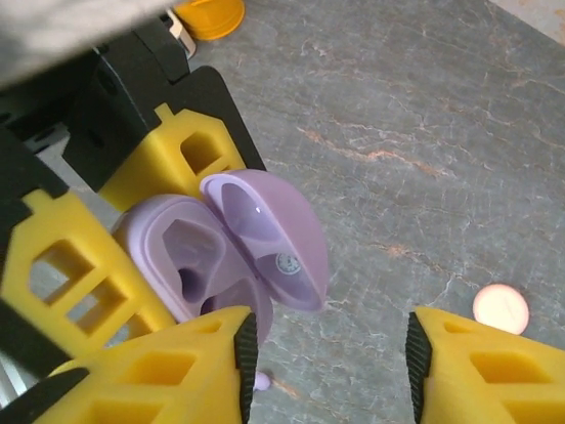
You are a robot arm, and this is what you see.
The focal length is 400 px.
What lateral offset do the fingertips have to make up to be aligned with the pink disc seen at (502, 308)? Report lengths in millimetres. right by 157mm
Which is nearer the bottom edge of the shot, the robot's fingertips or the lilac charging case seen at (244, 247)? the robot's fingertips
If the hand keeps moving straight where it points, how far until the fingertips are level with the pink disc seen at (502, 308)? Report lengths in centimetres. about 20.9cm
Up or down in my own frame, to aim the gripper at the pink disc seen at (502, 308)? down
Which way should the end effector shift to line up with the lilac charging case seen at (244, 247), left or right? left
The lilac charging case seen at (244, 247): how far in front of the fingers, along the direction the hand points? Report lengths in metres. about 0.018m
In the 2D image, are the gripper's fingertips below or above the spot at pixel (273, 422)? above
